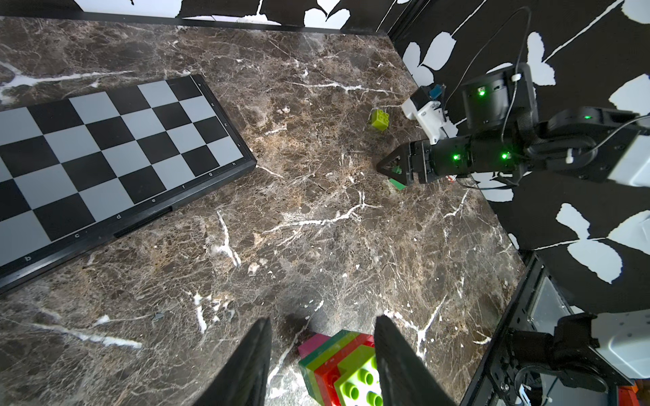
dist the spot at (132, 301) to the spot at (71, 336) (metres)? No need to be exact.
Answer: Approximately 0.05 m.
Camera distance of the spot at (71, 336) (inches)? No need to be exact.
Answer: I'd estimate 8 in.
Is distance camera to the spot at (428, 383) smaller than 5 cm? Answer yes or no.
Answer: no
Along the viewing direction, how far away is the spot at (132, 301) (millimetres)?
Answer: The depth is 228 mm.
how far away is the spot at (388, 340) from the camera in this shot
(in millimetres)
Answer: It's roughly 79 mm from the lens.
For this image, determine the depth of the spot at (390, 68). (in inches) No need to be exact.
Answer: Its depth is about 24 in.
